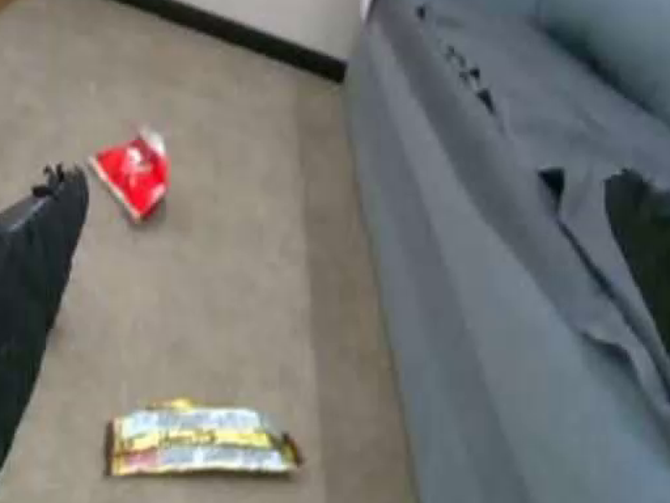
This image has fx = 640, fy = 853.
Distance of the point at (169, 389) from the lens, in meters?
approximately 0.734 meters
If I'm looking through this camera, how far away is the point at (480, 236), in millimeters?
approximately 665 millimeters
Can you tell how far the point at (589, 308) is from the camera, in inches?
approximately 19.1 inches
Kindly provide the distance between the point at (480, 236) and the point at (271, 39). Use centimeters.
approximately 116.3 centimeters
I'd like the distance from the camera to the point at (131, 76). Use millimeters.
approximately 1314 millimeters
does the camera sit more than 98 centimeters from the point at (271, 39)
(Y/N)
Y
